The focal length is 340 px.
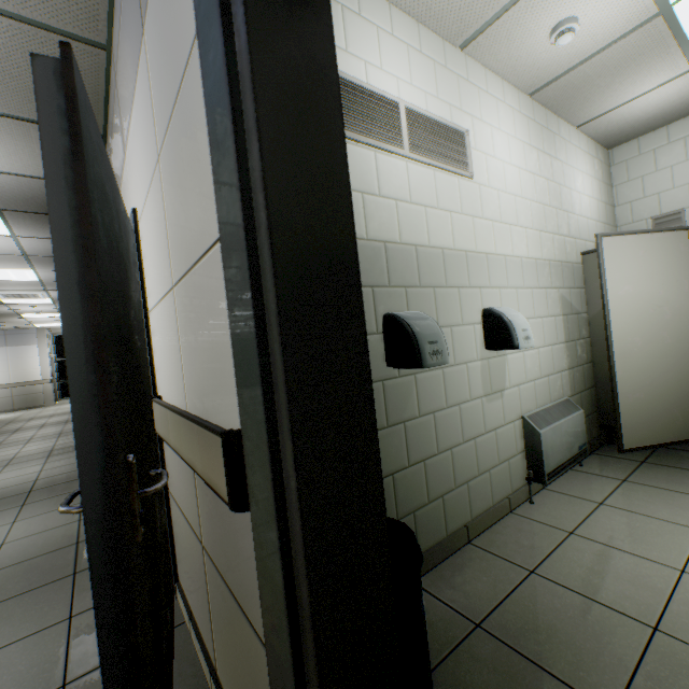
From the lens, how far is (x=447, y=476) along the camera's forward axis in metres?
2.09

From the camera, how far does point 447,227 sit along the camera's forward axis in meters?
2.24

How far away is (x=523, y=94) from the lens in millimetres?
2977

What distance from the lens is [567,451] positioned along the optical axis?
2.73 m

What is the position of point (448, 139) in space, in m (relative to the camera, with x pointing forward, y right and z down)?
(2.26, 0.68, -1.35)

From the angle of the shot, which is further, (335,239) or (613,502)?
(613,502)

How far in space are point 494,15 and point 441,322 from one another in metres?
2.01

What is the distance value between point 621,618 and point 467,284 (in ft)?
6.03

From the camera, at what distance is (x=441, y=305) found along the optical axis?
2.16 m

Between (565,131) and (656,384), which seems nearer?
(656,384)

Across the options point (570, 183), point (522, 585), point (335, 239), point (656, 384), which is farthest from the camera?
point (570, 183)

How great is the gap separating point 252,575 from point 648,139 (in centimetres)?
558

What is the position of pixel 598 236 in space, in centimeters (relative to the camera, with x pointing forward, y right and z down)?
(275, 202, -86)

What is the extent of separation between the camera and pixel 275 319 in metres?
0.62

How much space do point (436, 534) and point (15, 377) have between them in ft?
59.8

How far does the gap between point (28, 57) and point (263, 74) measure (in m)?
2.68

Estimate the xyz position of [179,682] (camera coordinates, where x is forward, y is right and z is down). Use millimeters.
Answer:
(1429, -685, 1400)

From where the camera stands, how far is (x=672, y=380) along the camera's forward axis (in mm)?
2812

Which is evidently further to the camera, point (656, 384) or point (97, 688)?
point (656, 384)

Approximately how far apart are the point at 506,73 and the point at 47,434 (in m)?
10.2

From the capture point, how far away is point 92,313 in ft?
2.57

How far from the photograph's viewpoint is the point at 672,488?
253 cm

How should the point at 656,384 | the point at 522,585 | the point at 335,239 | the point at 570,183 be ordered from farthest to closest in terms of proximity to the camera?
the point at 570,183
the point at 656,384
the point at 522,585
the point at 335,239
